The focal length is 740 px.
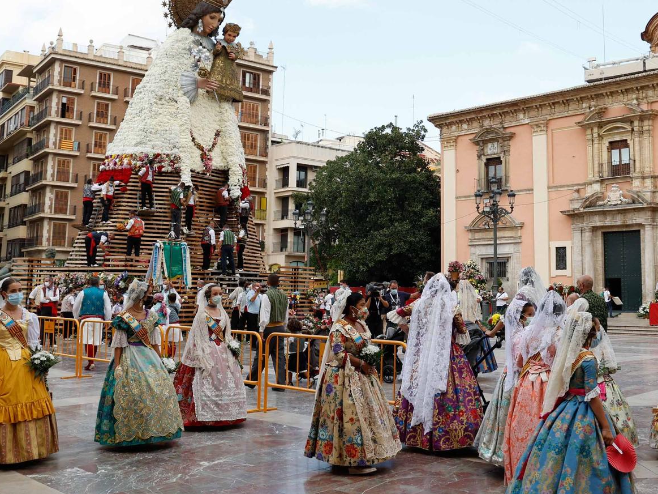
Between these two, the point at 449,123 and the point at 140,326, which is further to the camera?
the point at 449,123

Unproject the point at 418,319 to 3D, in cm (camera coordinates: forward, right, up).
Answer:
(690, 84, -67)

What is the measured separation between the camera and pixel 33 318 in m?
7.43

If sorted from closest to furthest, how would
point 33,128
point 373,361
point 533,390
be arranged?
point 533,390
point 373,361
point 33,128

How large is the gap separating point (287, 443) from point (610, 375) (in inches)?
128

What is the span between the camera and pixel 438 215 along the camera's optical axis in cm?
3600

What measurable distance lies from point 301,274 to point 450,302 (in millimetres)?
17980

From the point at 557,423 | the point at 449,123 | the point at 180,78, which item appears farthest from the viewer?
the point at 449,123

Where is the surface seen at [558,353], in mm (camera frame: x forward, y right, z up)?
(4626, 1453, -674)

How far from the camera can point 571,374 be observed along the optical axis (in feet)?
15.0

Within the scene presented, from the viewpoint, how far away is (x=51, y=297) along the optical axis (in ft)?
63.7

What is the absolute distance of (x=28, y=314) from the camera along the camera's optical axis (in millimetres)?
7218

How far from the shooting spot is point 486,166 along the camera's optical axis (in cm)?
3296

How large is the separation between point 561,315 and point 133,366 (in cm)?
418

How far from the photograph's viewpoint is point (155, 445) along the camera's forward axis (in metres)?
7.58

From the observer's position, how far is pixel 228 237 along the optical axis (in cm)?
2073

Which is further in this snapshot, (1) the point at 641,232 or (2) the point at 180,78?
(1) the point at 641,232

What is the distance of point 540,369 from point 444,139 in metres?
30.0

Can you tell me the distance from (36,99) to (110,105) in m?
4.99

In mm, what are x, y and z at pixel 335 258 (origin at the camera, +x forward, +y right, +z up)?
(38550, 353, -577)

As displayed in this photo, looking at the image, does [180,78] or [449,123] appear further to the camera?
[449,123]

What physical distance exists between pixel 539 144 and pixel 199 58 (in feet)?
54.1

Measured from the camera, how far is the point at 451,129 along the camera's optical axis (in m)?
34.3
